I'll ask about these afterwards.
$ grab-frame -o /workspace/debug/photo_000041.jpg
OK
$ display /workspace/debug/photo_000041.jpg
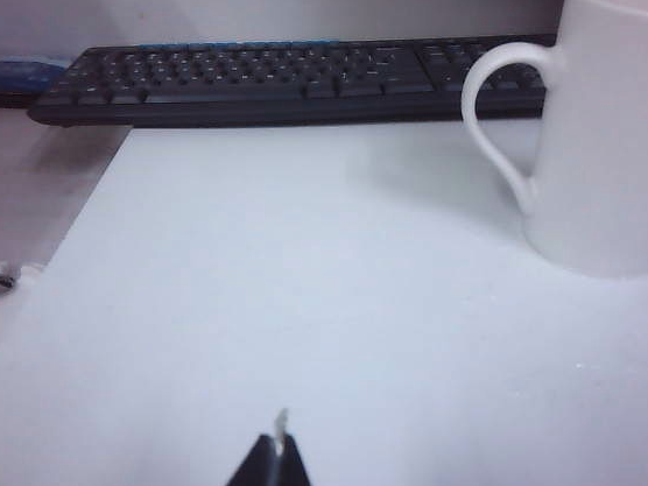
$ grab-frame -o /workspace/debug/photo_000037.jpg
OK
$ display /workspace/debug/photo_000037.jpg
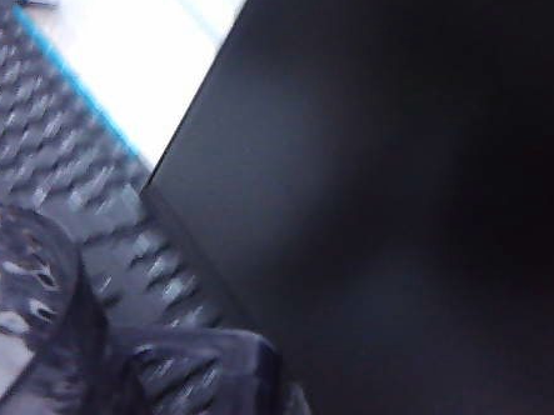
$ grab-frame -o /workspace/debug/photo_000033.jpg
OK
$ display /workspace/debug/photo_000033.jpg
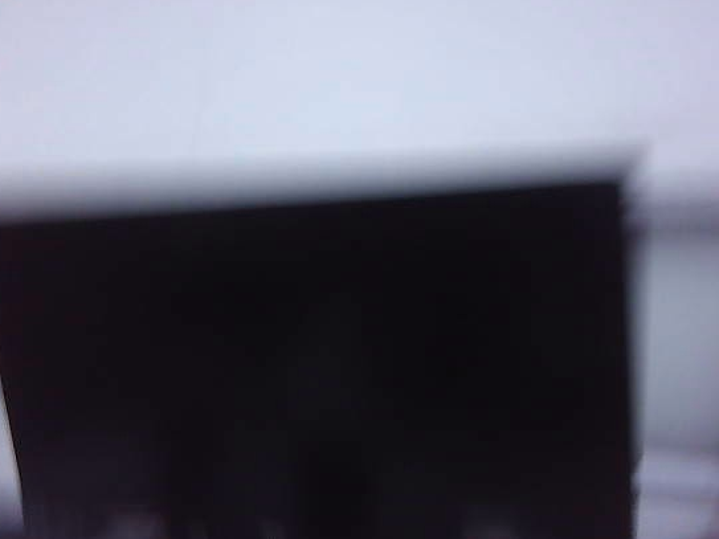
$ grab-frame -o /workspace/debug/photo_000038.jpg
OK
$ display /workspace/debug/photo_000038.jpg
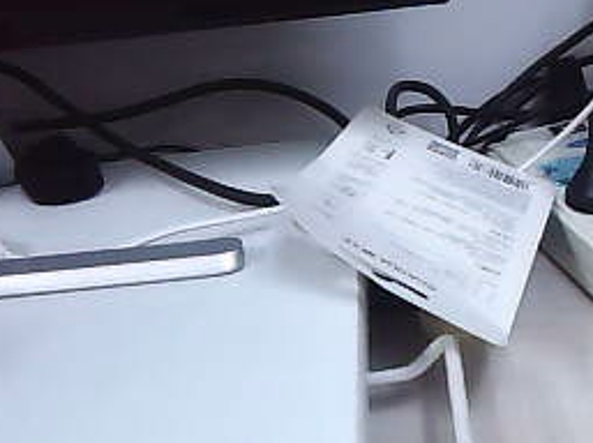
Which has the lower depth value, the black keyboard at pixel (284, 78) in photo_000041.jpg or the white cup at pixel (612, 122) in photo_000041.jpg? The white cup
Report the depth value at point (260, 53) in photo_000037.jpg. 255 millimetres
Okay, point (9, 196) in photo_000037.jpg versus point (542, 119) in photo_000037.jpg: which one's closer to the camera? Point (542, 119) in photo_000037.jpg
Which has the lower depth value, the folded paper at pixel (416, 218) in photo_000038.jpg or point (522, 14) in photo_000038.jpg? The folded paper at pixel (416, 218) in photo_000038.jpg
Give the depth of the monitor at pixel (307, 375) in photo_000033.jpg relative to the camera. 443 millimetres
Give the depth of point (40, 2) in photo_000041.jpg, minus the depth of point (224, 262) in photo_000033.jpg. 127 millimetres
